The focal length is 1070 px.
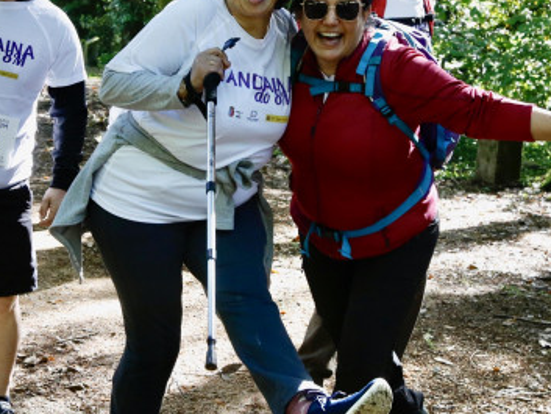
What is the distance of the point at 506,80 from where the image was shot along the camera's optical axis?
11.3 m

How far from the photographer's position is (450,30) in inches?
449

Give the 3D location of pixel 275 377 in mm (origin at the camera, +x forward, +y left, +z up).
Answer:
(3421, 1, -540)

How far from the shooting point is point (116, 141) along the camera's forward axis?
371cm

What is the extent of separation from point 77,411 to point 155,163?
5.76ft

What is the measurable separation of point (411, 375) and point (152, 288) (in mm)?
2239

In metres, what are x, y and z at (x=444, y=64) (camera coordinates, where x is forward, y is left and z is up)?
(11.37, -1.77, 1.50)

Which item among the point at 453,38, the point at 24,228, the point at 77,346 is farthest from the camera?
the point at 453,38

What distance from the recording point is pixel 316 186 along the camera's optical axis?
381 centimetres

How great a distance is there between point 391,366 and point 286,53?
132 centimetres

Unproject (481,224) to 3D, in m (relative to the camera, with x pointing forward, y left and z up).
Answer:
(9.02, -1.70, -0.14)

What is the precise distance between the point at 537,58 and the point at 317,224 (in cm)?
817

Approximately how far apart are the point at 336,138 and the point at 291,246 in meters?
4.58

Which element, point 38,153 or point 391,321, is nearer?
point 391,321

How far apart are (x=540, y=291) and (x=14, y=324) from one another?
3.85 metres

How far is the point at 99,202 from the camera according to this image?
3.66 metres

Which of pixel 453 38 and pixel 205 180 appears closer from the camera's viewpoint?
pixel 205 180

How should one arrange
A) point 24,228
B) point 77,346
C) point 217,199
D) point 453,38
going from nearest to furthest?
point 217,199 < point 24,228 < point 77,346 < point 453,38

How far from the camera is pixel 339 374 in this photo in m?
3.89

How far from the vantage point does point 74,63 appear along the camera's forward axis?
4.40 meters

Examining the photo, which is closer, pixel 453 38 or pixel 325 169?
pixel 325 169

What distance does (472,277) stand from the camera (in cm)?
736

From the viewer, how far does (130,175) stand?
3603 mm
